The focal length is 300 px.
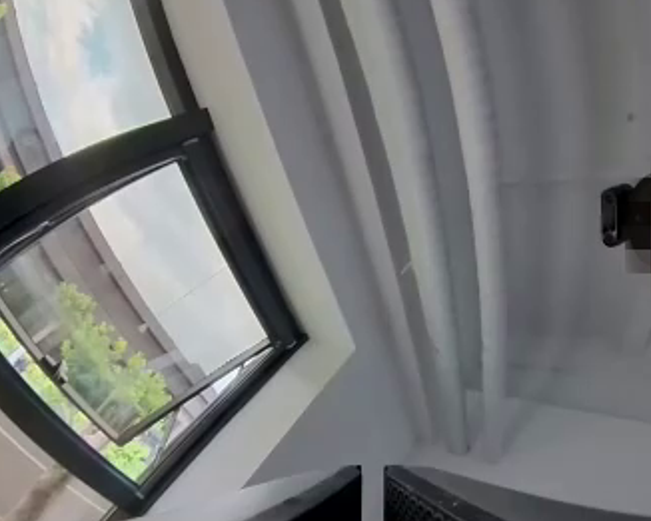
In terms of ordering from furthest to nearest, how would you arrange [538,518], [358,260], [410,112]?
[358,260], [410,112], [538,518]

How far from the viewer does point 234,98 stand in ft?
2.505

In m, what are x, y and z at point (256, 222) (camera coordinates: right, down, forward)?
(-0.219, -0.123, 0.979)

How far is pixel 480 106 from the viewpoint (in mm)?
602

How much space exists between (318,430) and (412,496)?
2.994 ft

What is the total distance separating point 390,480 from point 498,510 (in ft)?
0.129

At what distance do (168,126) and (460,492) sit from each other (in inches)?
36.88

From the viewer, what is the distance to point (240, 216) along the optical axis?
0.970 m

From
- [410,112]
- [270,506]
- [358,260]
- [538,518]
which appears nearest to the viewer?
[538,518]

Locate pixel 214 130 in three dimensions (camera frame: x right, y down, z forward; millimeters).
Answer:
(-326, -385, 877)

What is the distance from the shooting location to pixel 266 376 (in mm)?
1061

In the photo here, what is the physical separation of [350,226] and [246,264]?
1.175 feet

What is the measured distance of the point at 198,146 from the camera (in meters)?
0.858

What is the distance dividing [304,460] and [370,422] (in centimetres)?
36.9

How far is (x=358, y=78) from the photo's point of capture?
29.85 inches

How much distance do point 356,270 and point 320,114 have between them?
1.569 feet

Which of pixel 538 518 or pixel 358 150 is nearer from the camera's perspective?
pixel 538 518

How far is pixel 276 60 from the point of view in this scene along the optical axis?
71.3cm

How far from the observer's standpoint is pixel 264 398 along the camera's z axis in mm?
971

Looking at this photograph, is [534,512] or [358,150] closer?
[534,512]

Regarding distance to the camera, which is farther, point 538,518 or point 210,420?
point 210,420

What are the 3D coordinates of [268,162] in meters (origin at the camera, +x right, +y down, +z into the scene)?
(-0.150, -0.258, 0.804)

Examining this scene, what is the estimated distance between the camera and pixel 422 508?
0.209 feet
